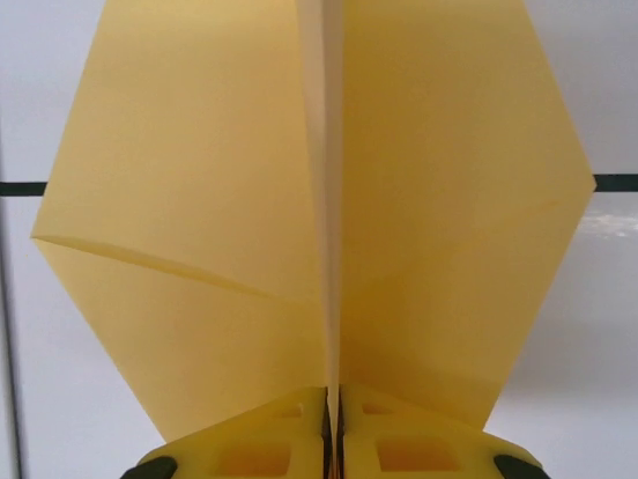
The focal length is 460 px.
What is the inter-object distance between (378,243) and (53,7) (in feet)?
0.340

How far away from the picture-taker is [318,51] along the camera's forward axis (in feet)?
0.338

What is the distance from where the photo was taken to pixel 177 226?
0.114 m

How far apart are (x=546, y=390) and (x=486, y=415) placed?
0.015 metres

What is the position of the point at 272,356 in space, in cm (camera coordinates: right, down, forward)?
(-1.1, 2.9, 11.2)

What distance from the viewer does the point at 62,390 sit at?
0.429ft

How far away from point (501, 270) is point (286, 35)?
7.3 cm

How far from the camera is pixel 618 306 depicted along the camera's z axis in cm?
10.1

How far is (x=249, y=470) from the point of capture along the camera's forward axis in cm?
7.1

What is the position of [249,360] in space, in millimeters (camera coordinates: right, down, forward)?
(-17, 30, 113)

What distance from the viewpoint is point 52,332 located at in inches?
5.09

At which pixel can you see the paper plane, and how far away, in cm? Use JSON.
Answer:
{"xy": [334, 190], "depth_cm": 10.6}

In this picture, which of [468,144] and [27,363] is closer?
[468,144]

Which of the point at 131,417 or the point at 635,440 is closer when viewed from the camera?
the point at 635,440

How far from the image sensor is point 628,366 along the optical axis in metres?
0.102

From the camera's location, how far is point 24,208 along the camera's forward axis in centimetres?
12.6

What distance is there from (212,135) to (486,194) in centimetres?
6.6
